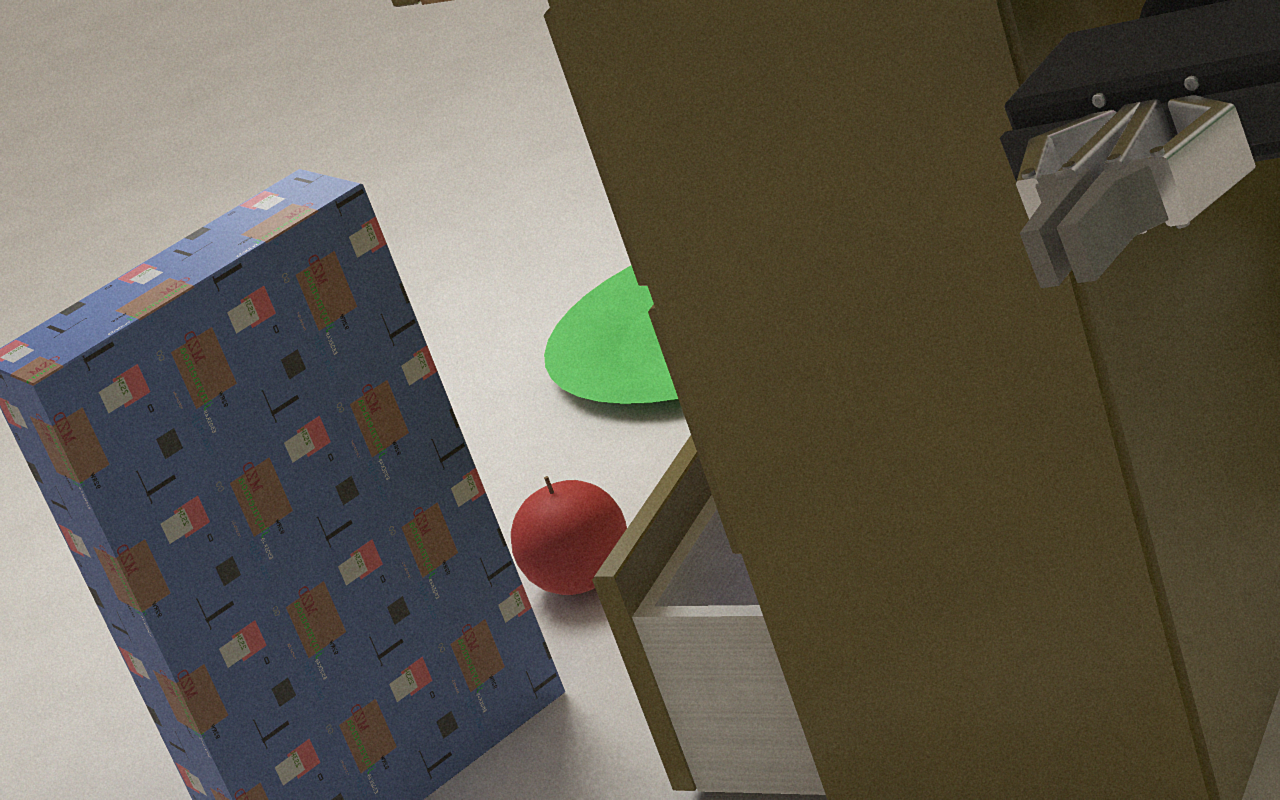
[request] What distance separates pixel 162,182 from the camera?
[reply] ~7.4 ft.
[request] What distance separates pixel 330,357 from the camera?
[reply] ~4.1 ft.
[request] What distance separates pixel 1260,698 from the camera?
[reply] ~3.9 ft.
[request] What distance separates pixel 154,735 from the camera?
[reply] ~4.8 ft.
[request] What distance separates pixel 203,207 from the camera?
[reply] ~7.1 ft.
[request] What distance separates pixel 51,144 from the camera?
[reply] ~8.0 ft.
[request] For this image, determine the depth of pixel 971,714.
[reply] ~3.7 ft.
